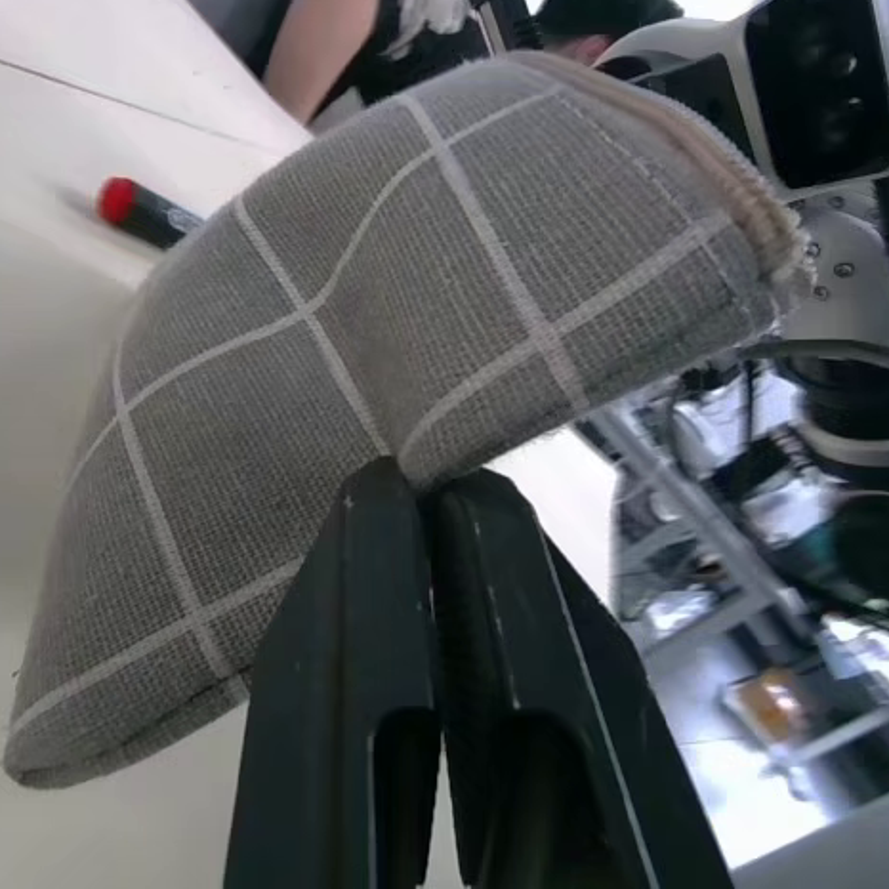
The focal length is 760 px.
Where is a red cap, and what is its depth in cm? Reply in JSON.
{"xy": [117, 197], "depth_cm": 30.7}
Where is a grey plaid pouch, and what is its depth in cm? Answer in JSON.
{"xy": [527, 239], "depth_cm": 9.6}
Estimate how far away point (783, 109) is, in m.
0.165
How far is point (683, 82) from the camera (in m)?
0.182
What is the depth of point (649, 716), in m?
0.061
